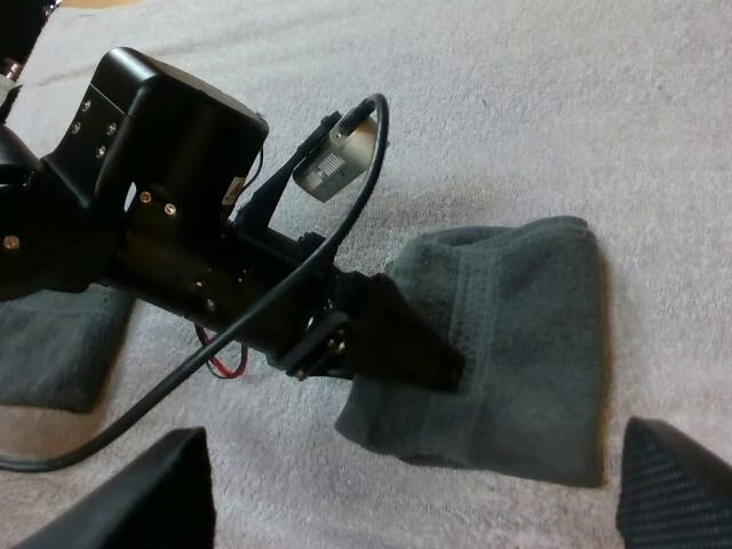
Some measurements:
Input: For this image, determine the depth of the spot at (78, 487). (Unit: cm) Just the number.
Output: 48.3
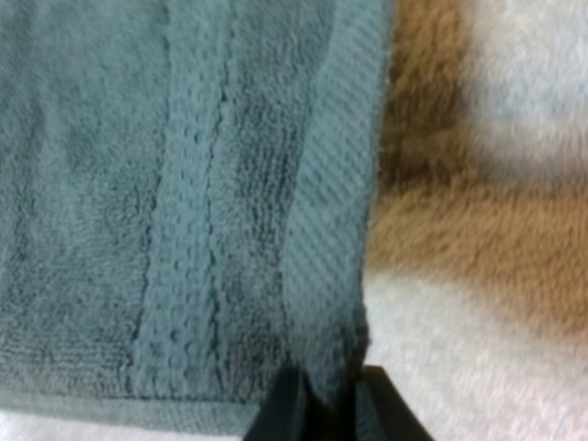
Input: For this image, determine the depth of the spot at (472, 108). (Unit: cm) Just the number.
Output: 16.8
